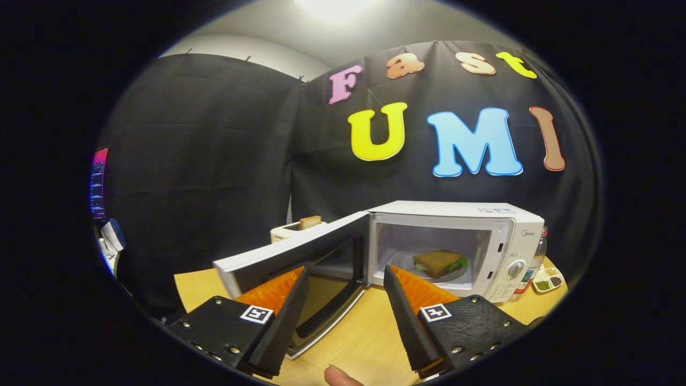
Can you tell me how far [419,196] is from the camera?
0.622m

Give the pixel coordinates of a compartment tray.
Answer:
[547,280]

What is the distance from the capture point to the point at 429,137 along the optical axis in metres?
0.578

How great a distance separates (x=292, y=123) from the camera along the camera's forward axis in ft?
3.423

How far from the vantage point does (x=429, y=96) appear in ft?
1.833

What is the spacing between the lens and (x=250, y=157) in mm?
868

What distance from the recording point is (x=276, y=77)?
2.934ft

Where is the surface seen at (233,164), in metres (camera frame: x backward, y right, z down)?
(-0.797, -0.625, -0.225)

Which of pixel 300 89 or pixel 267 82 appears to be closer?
pixel 267 82

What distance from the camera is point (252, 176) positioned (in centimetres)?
88.9

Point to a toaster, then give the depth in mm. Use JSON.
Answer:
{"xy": [286, 232], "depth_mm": 510}

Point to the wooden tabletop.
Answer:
[364, 343]

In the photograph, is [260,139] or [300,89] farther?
[300,89]

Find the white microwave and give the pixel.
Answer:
[509, 241]

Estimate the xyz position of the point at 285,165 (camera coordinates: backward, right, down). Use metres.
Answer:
(-1.030, -0.389, -0.245)

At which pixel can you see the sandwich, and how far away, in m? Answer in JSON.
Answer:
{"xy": [438, 262], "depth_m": 0.366}

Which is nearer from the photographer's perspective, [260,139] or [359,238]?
[359,238]

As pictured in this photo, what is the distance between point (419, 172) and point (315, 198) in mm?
563

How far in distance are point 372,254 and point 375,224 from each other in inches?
3.45

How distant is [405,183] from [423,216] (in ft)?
1.163

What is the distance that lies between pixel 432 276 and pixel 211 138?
1.156 m

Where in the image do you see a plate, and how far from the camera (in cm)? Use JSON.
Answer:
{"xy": [455, 275], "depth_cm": 34.2}

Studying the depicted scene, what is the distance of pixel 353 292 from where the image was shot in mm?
344
